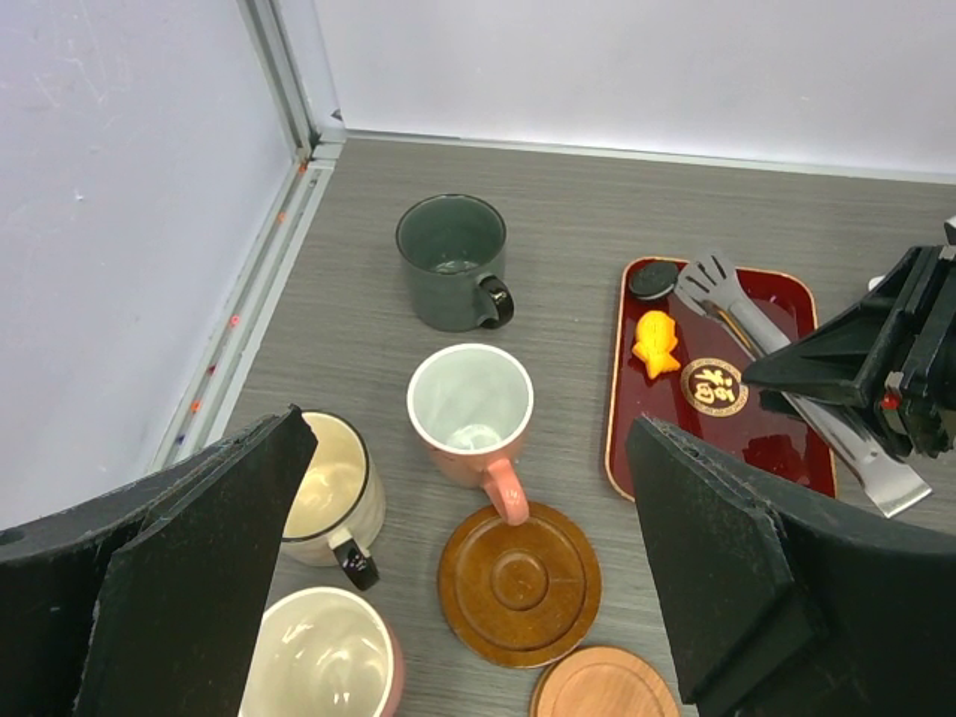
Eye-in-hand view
Input: Turning the camera which way, right or left, would succeed in moving the dark red tray at 778,444 toward the centre of the frame?
Output: right
Input: When the gripper slides sideways to push the cream mug at 320,537, which side of the gripper leads, left or right, from the camera's view?
Output: left
Input: Poking the cream mug at 320,537 so it moves toward the image's vertical centre line: right or left side?
Output: left
